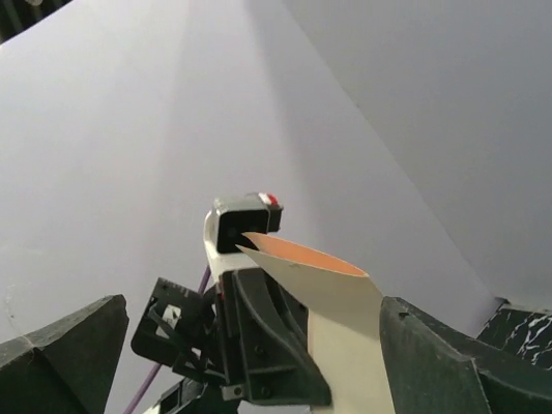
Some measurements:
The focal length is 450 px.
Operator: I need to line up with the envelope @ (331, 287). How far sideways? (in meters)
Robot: Right by 0.037 meters
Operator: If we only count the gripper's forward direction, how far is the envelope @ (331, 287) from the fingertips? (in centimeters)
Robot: 4.3 centimeters
